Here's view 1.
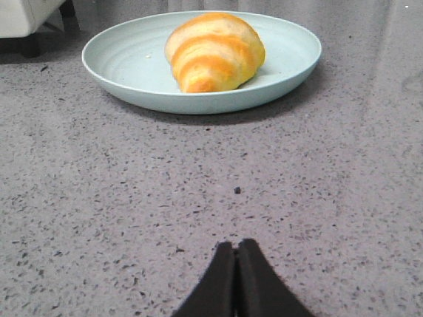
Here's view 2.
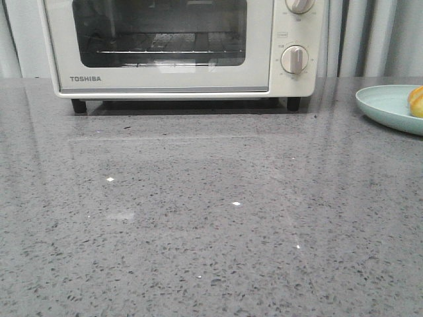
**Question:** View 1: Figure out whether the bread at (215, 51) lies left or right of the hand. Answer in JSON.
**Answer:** {"value": "left"}

